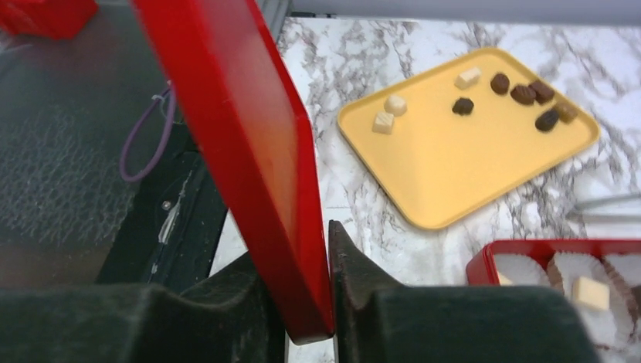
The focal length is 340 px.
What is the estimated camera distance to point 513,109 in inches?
18.91

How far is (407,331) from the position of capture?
31mm

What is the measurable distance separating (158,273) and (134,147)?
20.0 centimetres

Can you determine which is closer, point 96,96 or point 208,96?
point 208,96

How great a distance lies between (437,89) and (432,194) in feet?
0.62

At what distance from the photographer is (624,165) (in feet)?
1.39

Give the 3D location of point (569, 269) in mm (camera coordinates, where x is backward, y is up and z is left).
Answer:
(-338, -90, -256)

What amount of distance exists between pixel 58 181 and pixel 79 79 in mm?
210

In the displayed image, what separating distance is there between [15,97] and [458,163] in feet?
2.29

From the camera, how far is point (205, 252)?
1.285 ft

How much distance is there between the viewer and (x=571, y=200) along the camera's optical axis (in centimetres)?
40.2

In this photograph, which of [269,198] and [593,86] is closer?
[269,198]

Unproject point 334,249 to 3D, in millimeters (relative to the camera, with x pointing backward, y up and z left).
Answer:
(-103, -21, -4)

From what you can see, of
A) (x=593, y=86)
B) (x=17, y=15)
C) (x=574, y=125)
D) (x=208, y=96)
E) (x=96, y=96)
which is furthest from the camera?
(x=17, y=15)

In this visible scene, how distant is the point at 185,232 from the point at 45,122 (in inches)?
12.69

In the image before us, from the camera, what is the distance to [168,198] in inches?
16.96

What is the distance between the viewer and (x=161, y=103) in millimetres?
521

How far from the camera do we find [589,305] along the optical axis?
321mm

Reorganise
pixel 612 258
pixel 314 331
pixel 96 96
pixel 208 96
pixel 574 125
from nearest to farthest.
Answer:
pixel 208 96 < pixel 314 331 < pixel 612 258 < pixel 574 125 < pixel 96 96

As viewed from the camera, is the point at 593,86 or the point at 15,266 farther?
the point at 593,86

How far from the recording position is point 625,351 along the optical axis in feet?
0.99

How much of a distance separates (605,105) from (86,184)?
0.74m

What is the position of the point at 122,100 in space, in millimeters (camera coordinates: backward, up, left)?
(-532, 128, 314)
